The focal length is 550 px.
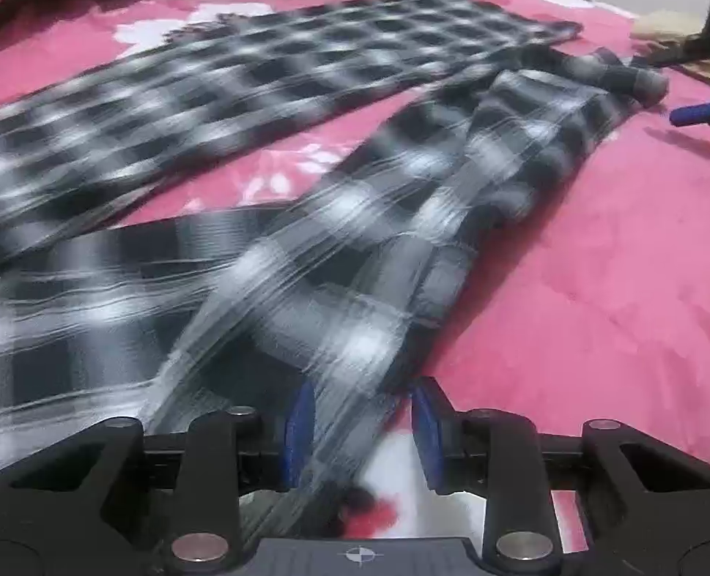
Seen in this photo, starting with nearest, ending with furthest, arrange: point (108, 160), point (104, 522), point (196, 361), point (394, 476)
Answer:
point (104, 522) → point (394, 476) → point (196, 361) → point (108, 160)

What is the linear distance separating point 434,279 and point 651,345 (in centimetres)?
8.9

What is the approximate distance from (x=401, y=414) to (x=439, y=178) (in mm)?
131

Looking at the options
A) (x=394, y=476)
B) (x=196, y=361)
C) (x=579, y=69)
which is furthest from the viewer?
(x=579, y=69)

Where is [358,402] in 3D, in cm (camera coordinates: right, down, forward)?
(0.1, 3.3, 15.7)

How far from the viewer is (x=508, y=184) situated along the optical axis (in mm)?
226

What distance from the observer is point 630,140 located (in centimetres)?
31.7

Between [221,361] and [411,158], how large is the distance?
5.98 inches

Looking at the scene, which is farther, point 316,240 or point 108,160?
point 108,160

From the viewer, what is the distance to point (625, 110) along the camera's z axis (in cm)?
34.9

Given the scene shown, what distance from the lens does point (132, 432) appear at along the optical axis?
0.090 metres

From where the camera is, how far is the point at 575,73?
0.376m

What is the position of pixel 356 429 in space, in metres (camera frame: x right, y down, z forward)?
(0.000, 0.040, 0.151)

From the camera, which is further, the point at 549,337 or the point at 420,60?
the point at 420,60

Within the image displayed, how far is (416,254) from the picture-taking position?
19.5 cm

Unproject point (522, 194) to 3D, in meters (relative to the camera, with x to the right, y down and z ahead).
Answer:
(0.071, -0.040, 0.224)

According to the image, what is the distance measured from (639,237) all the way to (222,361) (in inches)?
7.58

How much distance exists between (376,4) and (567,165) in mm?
424

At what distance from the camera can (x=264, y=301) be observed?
18.7cm

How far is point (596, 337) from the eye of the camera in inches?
7.46

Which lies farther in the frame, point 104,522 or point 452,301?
point 452,301

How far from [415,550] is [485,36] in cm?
54.7

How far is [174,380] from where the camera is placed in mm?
164
